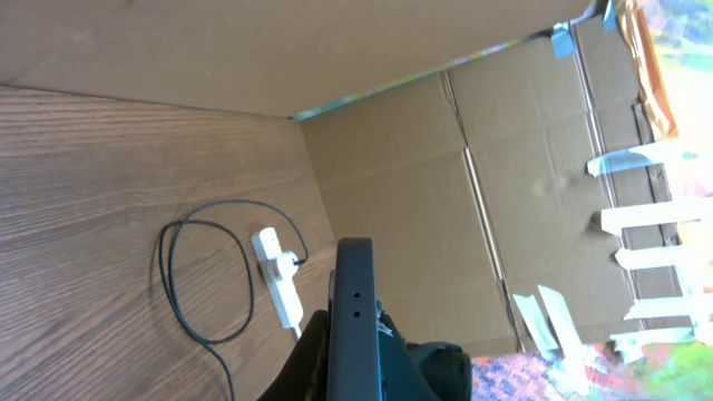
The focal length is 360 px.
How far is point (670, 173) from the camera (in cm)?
84.9
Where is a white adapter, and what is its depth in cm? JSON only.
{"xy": [275, 261], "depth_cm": 70.3}
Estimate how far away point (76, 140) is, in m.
0.443
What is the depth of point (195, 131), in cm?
65.3
